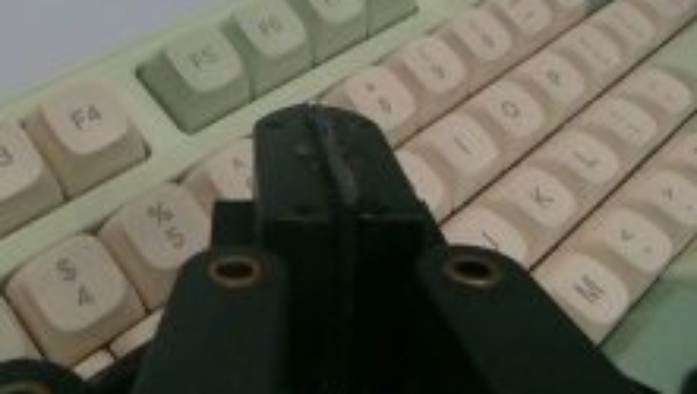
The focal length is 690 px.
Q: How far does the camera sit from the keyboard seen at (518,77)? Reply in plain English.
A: Approximately 7 inches.
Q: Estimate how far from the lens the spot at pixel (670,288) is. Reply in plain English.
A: The camera is 6 inches from the spot at pixel (670,288).
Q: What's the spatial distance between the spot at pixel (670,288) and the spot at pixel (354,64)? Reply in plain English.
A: That's roughly 3 inches.
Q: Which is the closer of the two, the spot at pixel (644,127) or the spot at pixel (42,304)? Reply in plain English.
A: The spot at pixel (42,304), by the look of it.
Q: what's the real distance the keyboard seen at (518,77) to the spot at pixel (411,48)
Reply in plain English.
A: Approximately 1 inch.
